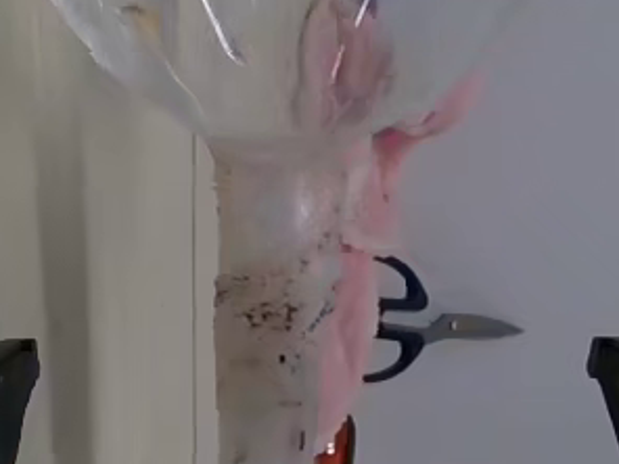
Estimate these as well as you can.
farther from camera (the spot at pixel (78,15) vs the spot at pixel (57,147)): the spot at pixel (57,147)
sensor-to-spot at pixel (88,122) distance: 145 mm
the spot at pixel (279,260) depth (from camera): 99 mm
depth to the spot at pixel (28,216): 123 mm
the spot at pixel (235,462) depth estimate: 110 mm
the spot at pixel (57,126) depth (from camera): 131 mm
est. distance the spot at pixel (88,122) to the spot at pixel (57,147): 14 mm
